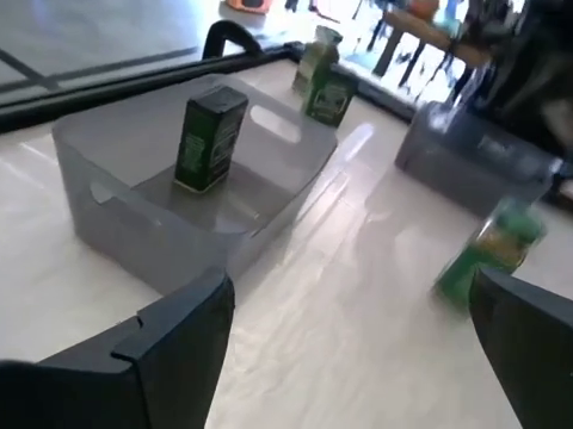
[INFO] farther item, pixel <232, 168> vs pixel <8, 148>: pixel <232, 168>
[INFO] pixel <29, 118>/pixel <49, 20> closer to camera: pixel <29, 118>
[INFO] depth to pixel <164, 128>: 383 millimetres
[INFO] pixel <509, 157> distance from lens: 550 millimetres
